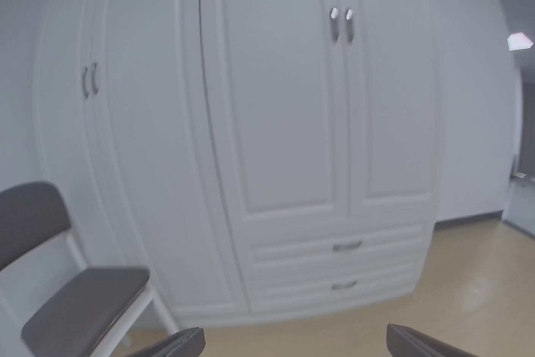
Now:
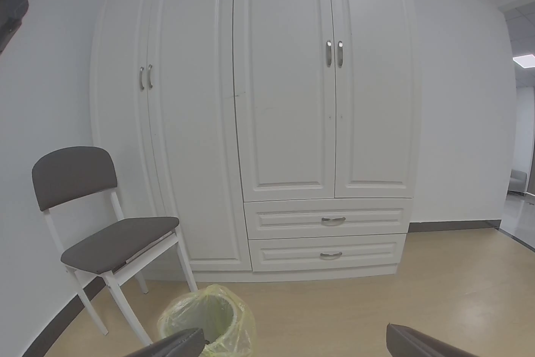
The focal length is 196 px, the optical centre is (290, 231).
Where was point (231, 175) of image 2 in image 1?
[210, 202]
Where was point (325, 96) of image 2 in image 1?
[332, 86]
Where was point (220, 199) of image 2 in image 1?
[200, 233]
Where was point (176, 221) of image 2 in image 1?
[147, 273]
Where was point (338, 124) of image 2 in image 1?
[351, 122]
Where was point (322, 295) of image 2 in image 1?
[338, 332]
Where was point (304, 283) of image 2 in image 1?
[314, 317]
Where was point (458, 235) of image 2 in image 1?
[464, 233]
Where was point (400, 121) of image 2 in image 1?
[423, 117]
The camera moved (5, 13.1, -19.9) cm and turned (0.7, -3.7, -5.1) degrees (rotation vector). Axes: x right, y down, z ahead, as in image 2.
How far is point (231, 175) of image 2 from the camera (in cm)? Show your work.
In image 1: (210, 202)
Lens distortion: small
Corrected for the turn = (210, 202) rotated by (-0.7, 3.7, 5.1) degrees = (227, 199)
Shift in y = 199 − 175 = 24 px
Pixels from centre = 199 − 231 = -32 px
Depth = (focal length × move down − pixels from centre × move ahead) ÷ shift = (196 × 13.1 − (-32) × (-19.9)) ÷ 24 = (2567.6 − 636.8) ÷ 24 = 1930.8 ÷ 24 = 80.5 cm
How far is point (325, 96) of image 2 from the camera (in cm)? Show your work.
In image 1: (332, 86)
Lens distortion: too large to triangulate
Depth ≈ 66.9 cm
